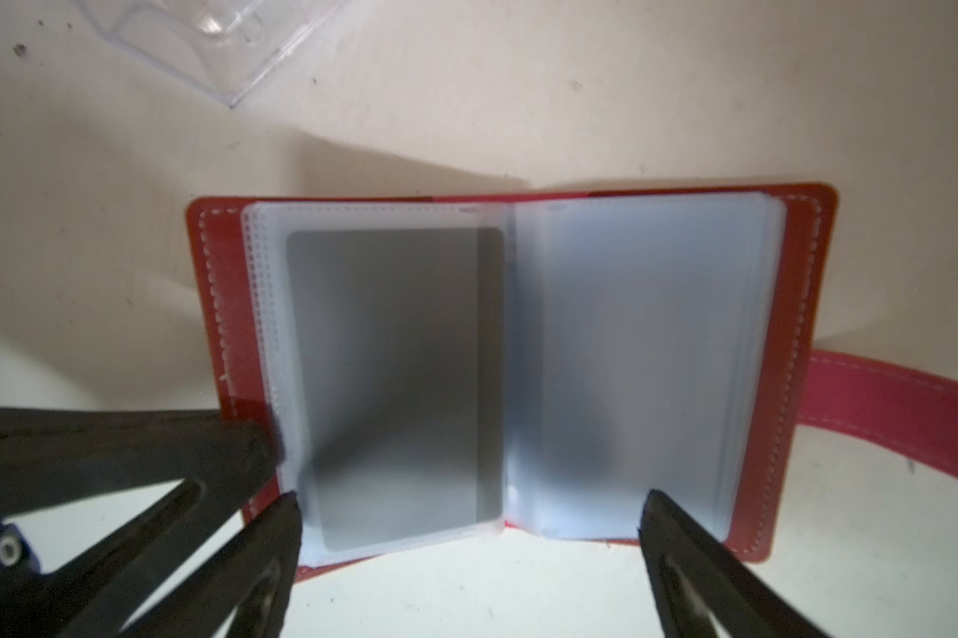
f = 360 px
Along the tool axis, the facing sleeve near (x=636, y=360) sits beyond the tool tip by 0.7 inches.
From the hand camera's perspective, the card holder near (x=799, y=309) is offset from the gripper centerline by 1.9 inches up.
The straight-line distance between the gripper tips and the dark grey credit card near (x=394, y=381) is 1.5 inches.
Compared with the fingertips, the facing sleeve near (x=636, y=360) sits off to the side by 1.8 inches right.
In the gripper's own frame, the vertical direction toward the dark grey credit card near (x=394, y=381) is up.
